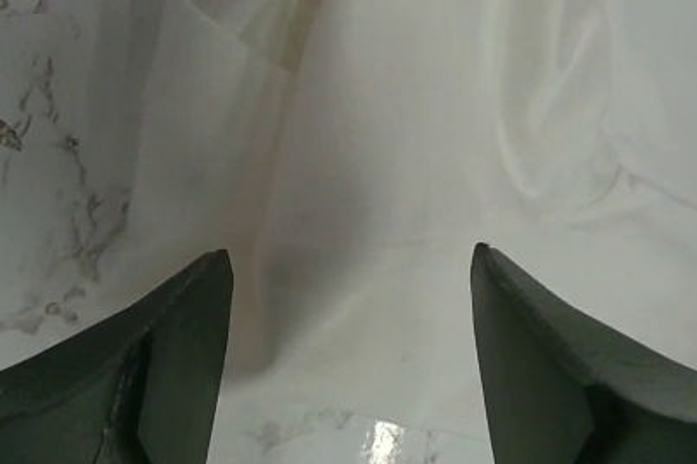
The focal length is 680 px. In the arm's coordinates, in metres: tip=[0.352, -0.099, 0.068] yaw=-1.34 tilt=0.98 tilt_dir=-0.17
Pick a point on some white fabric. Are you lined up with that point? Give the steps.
White fabric: at (594, 45)
Going straight down, the gripper lands at: (259, 247)
Offset right in the picture ≈ 0.128 m
Offset up in the picture ≈ 0.068 m
Picture right, in the arm's axes = (cos(yaw), sin(yaw)) = (cos(-1.34), sin(-1.34)) = (0.229, -0.973)
Picture up, in the arm's axes = (-sin(yaw), cos(yaw)) = (0.973, 0.229)
Move = offset right × picture right + offset up × picture up = 0.128 × (0.229, -0.973) + 0.068 × (0.973, 0.229) = (0.095, -0.109) m
New position = tip + move = (0.352, -0.099) + (0.095, -0.109) = (0.447, -0.208) m
Distance to move = √(0.095² + (-0.109)²) = 0.145 m
Lined up (within 0.02 m)? 0.145 ≥ 0.02, so no
